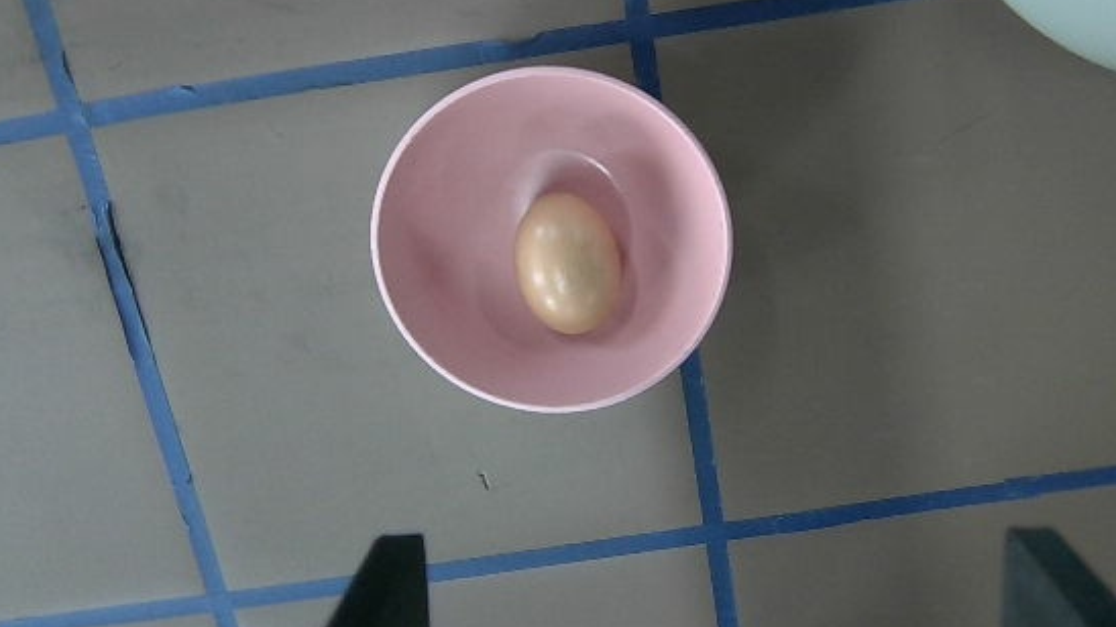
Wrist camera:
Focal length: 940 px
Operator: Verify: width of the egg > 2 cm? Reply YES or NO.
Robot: YES
